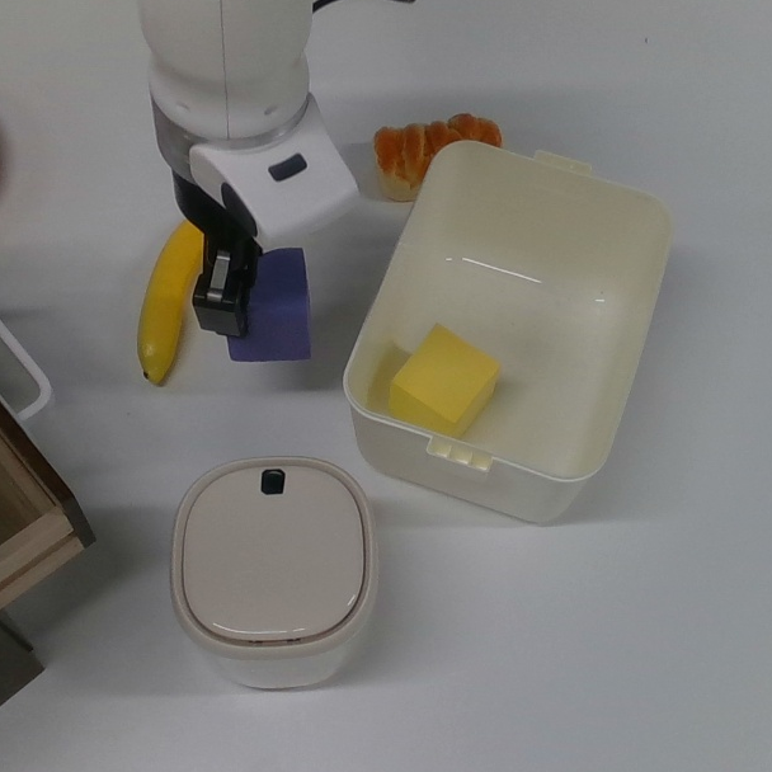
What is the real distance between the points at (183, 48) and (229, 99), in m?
0.039
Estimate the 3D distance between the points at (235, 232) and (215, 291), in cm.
4.2
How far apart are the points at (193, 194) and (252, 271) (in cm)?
8.7
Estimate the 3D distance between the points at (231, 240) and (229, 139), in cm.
10.1
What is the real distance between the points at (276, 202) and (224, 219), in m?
0.076
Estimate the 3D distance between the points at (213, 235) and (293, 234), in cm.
9.4
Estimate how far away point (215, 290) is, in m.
0.707
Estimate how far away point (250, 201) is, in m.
0.608
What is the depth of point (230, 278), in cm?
75.1
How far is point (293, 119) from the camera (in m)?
0.617
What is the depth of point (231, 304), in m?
0.708
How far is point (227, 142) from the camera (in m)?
0.605
